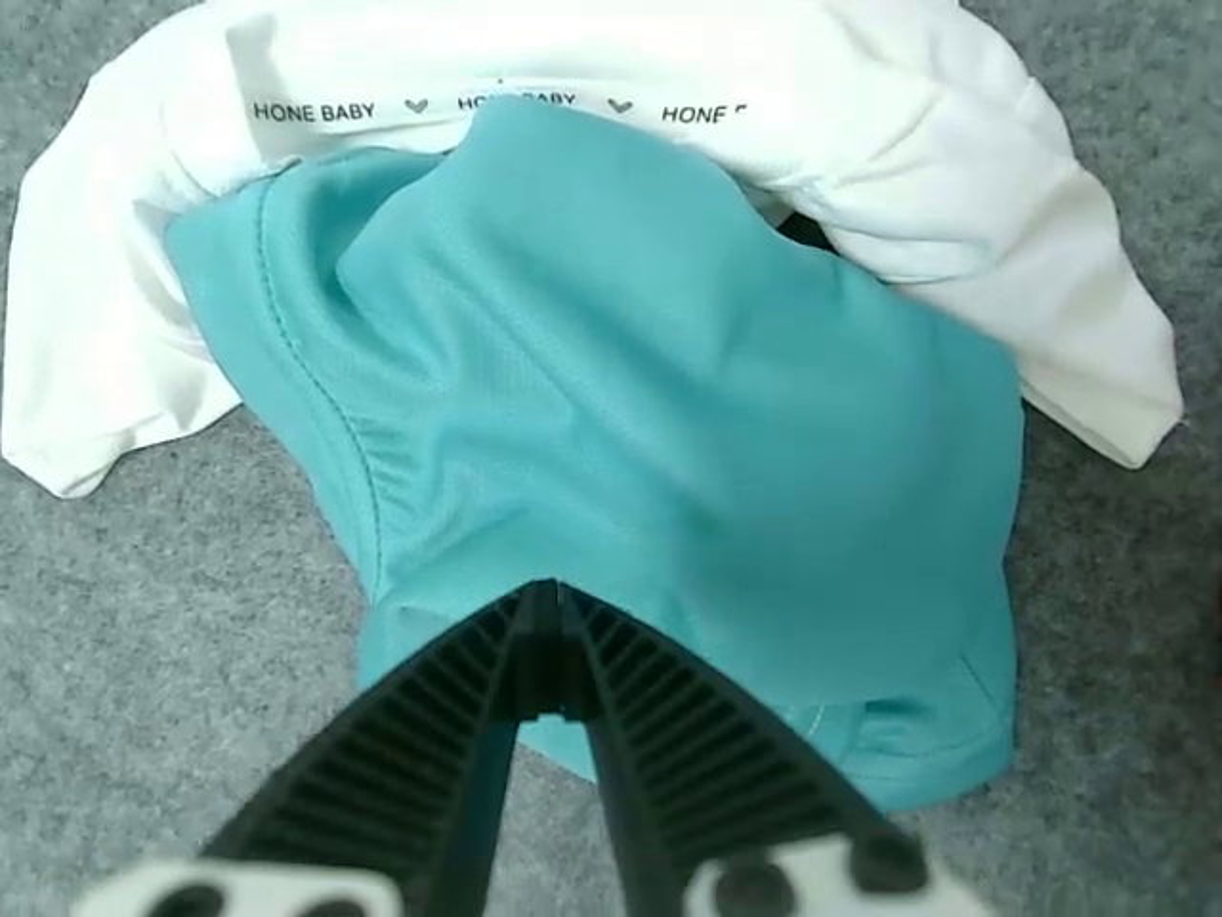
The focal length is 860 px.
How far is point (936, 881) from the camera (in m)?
0.072
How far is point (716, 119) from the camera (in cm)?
18.0
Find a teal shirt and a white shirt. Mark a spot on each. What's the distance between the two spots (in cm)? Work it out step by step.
Teal shirt: at (537, 354), depth ≈ 16.2 cm
White shirt: at (888, 119), depth ≈ 17.4 cm
Offset in the image plane ≈ 8.5 cm
Depth offset = 17.4 − 16.2 = 1.2 cm
Total distance = √(offset in the image plane² + depth offset²) = √(8.5² + 1.2²) = 8.6 cm
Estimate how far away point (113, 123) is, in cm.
20.0
